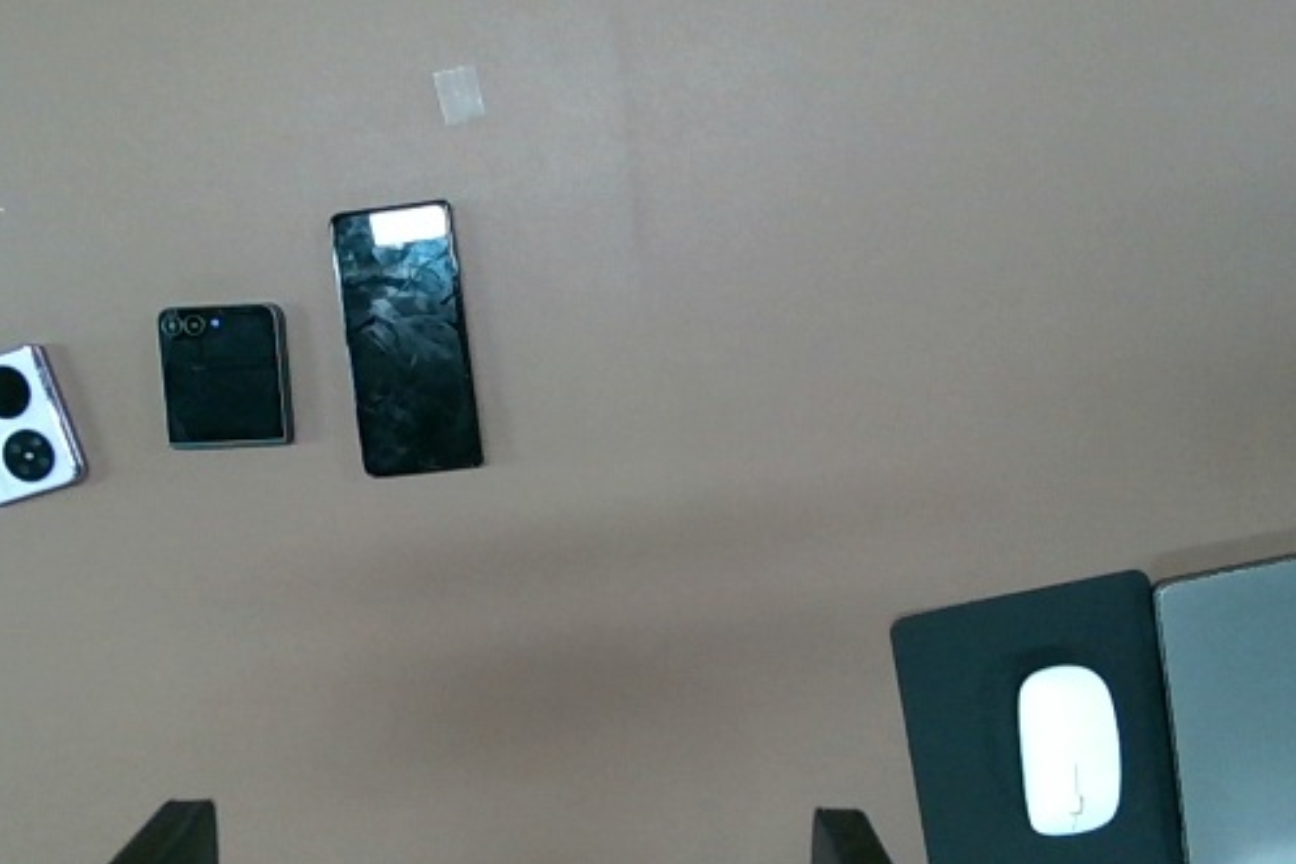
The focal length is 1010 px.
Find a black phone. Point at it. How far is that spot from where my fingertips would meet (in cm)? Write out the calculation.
Where the fingertips would meet: at (517, 830), depth ≈ 16.4 cm
Black phone: at (222, 352), depth ≈ 59.2 cm
Ahead = object depth - fingertip depth = 59.2 - 16.4 = 42.8 cm
Right of the fingertips ≈ -20.0 cm
Down from the fingertips ≈ -11.9 cm
Distance = sqrt(ahead^2 + right^2 + down^2) = sqrt(42.8^2 + (-20.0)^2 + (-11.9)^2) = 48.7 cm
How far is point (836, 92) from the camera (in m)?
0.578
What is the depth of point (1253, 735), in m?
0.627
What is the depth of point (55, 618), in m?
0.632
